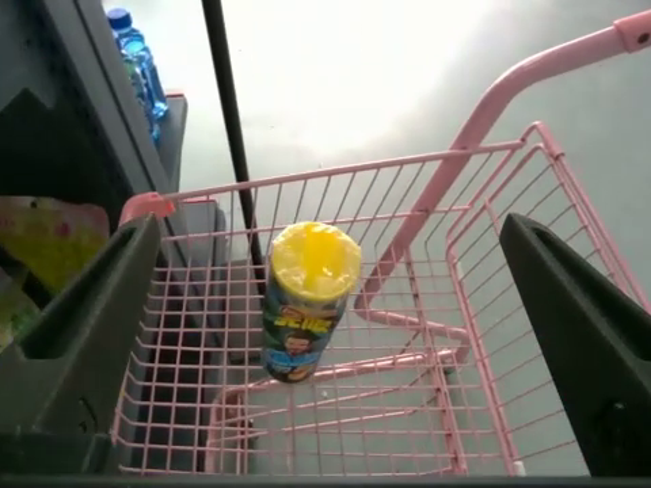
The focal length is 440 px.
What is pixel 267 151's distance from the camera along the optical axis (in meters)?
1.471

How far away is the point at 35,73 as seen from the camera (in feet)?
1.104

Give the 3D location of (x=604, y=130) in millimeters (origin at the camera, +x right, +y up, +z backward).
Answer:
(977, 399, -1618)

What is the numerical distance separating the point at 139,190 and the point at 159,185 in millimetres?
81

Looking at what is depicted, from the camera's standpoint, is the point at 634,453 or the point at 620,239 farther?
the point at 620,239

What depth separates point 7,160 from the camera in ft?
1.379

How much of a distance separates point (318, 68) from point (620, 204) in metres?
1.154

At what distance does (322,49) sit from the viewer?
1851 millimetres

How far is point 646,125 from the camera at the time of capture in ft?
5.383

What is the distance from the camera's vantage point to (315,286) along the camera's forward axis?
0.303m

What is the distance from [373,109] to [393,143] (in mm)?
192

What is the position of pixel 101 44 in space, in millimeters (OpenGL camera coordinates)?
(-229, 204, -431)

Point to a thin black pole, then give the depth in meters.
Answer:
[228, 110], 0.605 meters

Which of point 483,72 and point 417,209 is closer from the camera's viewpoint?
point 417,209

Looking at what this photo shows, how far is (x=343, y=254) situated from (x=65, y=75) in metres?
0.296

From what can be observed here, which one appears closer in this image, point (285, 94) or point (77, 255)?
point (77, 255)

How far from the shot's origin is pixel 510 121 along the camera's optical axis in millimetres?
1624

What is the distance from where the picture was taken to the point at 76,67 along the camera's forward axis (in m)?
0.372
